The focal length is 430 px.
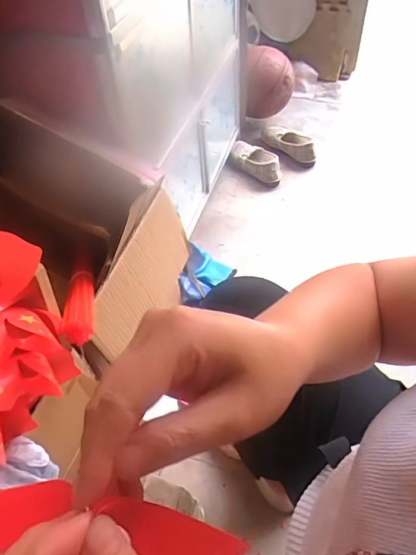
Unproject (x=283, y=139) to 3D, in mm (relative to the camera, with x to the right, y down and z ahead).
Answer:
(258, -472, 1489)

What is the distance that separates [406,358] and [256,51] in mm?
1336

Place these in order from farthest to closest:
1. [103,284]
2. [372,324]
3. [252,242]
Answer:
[252,242], [103,284], [372,324]

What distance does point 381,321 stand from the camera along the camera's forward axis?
13.85 inches

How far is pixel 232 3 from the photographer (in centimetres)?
114.1

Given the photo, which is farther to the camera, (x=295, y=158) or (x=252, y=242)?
(x=295, y=158)

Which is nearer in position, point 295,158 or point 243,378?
point 243,378

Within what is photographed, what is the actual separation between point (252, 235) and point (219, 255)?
0.431ft

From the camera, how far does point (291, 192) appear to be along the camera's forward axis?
141.0 cm

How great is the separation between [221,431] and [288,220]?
4.017 ft

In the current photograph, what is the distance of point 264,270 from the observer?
1249mm

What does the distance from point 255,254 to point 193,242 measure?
18.0 cm

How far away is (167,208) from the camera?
78.5 cm

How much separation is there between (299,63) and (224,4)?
2.370 ft

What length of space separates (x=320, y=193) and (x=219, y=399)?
4.539ft

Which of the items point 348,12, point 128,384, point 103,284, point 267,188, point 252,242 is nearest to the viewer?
point 128,384

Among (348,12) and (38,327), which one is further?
(348,12)

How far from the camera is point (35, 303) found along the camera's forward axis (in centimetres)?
48.9

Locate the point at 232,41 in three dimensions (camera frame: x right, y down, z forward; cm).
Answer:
(7.1, -68.2, 125.3)

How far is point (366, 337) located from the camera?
33.1 centimetres

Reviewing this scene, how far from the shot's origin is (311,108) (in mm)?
1717

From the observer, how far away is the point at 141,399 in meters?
0.171

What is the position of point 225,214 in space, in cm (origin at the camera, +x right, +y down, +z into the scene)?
(5.4, -19.2, 132.5)
